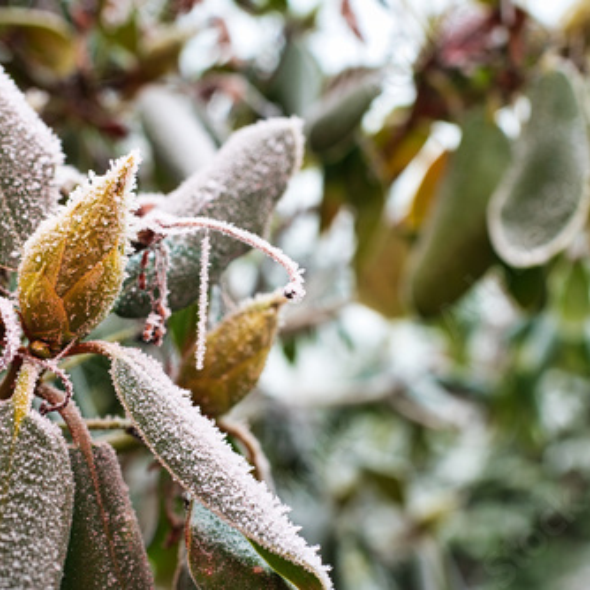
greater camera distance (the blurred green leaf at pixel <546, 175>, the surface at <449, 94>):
the surface at <449, 94>
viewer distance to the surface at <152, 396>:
21.1 cm
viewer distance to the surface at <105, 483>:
22.1 cm
